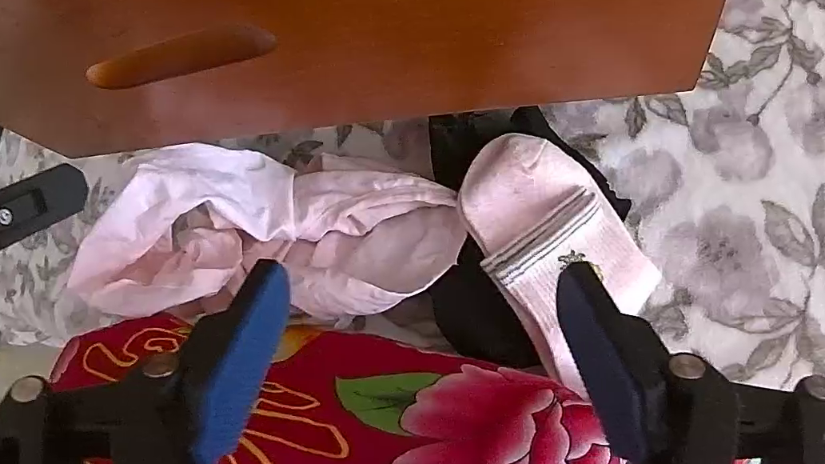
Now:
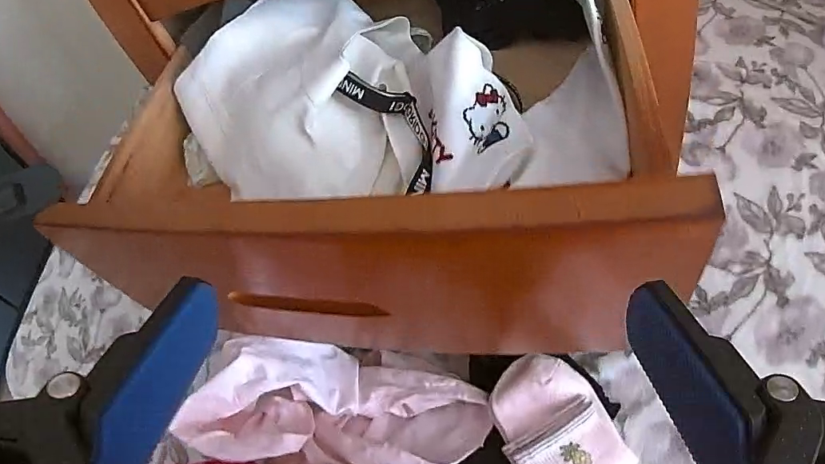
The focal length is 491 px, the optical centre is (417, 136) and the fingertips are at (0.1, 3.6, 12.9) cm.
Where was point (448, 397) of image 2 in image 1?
[404, 200]
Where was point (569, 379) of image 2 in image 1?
[561, 165]
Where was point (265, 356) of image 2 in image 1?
[168, 171]
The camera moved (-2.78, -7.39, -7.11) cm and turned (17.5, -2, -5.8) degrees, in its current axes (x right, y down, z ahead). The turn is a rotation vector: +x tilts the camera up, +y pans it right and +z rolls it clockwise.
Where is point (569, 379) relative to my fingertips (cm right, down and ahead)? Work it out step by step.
Same point in image 1: (561, 165)
Lens distortion: too large to triangulate
Depth by eye ~ 31.1 cm
Right of the camera ~ 10.9 cm
Down from the camera ~ 17.5 cm
From the fingertips = (right, down, depth) - fingertips = (10.9, 17.5, 31.1) - (0.1, 3.6, 12.9) = (10.8, 13.9, 18.2) cm
If I closed now, would that point be between the fingertips? no
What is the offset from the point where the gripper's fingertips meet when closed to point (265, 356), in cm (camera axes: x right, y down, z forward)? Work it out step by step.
Same point in image 1: (168, 171)
Lens distortion: noticeable, but triangulation still works here
Corrected for the turn = (168, 171) rotated by (-17.5, 2, 5.8) degrees = (164, 301)
Disparity in x = 164 - 265 = -101 px
Pixels from centre = 164 - 417 = -253 px
Depth = (focal length * move right - pixels from centre * move ahead) / disparity = (491 * (-2.78) - (-253) * (-7.11)) / (-101) = (-1364.98 - 1798.83) / (-101) = -3163.81 / (-101) = 31.3 cm
Right of the camera ~ -10.9 cm
Down from the camera ~ 15.6 cm
From the fingertips = (right, down, depth) - fingertips = (-10.9, 15.6, 31.3) - (0.1, 3.6, 12.9) = (-11.0, 12.0, 18.4) cm
If I closed now, would that point be between the fingertips? no
